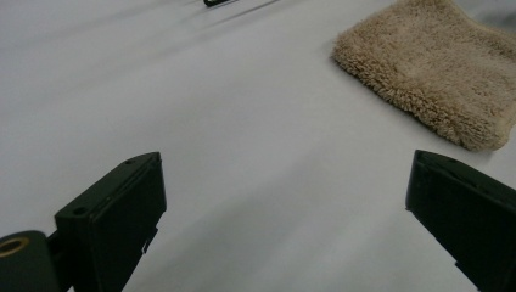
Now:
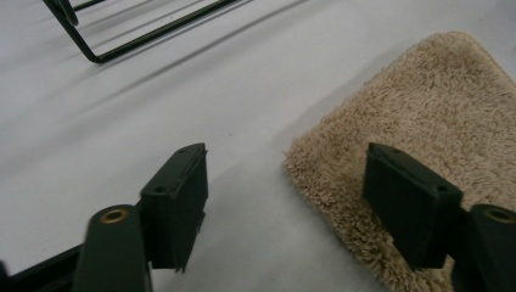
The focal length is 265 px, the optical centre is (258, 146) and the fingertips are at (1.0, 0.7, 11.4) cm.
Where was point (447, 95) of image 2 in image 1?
[425, 20]
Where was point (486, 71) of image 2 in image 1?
[447, 6]
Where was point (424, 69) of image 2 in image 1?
[411, 6]
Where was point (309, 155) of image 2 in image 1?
[349, 40]
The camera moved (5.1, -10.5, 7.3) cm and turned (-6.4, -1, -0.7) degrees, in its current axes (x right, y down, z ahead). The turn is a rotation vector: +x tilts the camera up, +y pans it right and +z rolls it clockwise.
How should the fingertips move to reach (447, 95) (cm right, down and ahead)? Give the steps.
Same point in image 1: (425, 20)
Lens distortion: small
With the camera's turn undone = (425, 20) rotated by (6.4, 1, 0.7) degrees = (444, -18)
Shift in y = -18 - 95 = -113 px
Pixels from centre = -18 - 146 = -164 px
Depth = (focal length × move down - pixels from centre × move ahead) / shift = (265 × (-10.5) - (-164) × 7.3) / (-113) = (-2782.5 - (-1197.2)) / (-113) = -1585.3 / (-113) = 14.0 cm
Right of the camera = (x - centre x) × depth / focal length = (447 - 258) × 14.0 / 265 = 10.0 cm
Down from the camera = (y - centre y) × depth / focal length = (95 - 146) × 14.0 / 265 = -2.7 cm
From the fingertips = (right, down, depth) - fingertips = (10.0, -2.7, 14.0) - (1.0, 0.7, 11.4) = (9.0, -3.4, 2.6) cm
Between the fingers? no
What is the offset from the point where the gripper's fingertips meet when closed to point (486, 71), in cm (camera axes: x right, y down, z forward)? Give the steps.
Same point in image 1: (447, 6)
Lens distortion: small
With the camera's turn undone = (447, 6) rotated by (6.4, 1, 0.7) degrees = (470, -34)
Shift in y = -34 - 71 = -105 px
Pixels from centre = -34 - 146 = -180 px
Depth = (focal length × move down - pixels from centre × move ahead) / shift = (265 × (-10.5) - (-180) × 7.3) / (-105) = (-2782.5 - (-1314)) / (-105) = -1468.5 / (-105) = 14.0 cm
Right of the camera ≈ 12.2 cm
Down from the camera ≈ -4.0 cm
From the fingertips = (right, down, depth) - fingertips = (12.2, -4.0, 14.0) - (1.0, 0.7, 11.4) = (11.2, -4.7, 2.6) cm
Between the fingers? no
